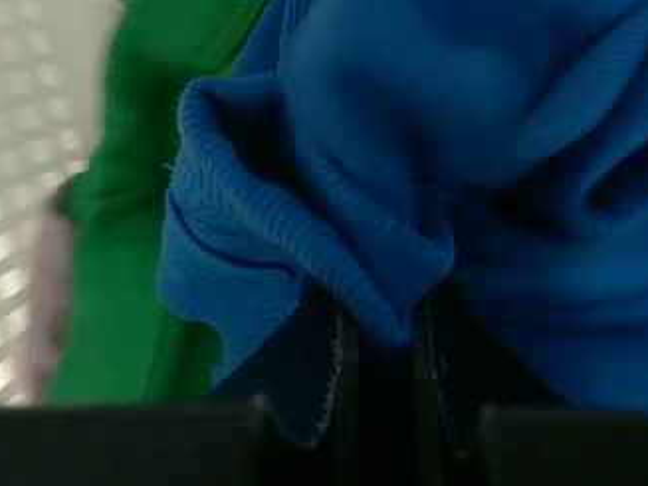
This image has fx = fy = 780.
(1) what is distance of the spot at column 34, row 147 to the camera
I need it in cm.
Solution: Approx. 23.4 cm.
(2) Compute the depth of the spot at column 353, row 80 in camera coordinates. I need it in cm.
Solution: Approx. 11.2 cm.
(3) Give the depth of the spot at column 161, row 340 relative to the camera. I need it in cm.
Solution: Approx. 17.9 cm.
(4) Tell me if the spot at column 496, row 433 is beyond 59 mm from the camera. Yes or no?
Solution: No.
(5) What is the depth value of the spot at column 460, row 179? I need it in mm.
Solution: Approx. 121 mm.
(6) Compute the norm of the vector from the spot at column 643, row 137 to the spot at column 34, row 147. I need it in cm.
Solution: Approx. 18.0 cm.
